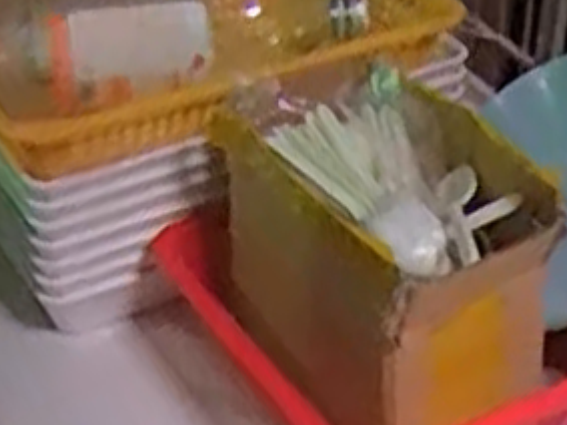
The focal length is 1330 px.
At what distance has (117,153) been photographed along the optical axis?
2.386ft

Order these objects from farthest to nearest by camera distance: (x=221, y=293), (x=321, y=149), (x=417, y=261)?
(x=221, y=293), (x=321, y=149), (x=417, y=261)

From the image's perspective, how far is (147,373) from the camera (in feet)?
2.553

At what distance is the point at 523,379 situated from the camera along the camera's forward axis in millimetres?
677

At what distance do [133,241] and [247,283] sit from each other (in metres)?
0.076

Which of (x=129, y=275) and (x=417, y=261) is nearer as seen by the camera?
(x=417, y=261)

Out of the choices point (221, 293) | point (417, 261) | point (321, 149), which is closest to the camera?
point (417, 261)

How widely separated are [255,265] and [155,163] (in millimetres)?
80

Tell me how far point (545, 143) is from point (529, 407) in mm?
227

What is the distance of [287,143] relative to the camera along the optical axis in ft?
2.248

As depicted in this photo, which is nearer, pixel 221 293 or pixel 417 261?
pixel 417 261

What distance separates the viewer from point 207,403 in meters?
0.751

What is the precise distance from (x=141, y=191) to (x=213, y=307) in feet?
0.269

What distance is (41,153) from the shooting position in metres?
0.718

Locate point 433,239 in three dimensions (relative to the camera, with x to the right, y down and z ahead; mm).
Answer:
(72, 13, 637)

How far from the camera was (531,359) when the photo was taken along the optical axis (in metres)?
0.676

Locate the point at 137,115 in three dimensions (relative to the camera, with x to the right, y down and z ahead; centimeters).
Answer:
(-8.0, -5.3, 72.3)

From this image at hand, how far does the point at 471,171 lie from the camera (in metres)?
0.696

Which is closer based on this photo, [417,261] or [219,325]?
[417,261]

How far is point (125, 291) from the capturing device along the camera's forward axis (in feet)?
2.606

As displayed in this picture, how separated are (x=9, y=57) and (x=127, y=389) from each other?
22.3cm

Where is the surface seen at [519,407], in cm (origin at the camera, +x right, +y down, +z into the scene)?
(11.7, 9.6, 66.1)
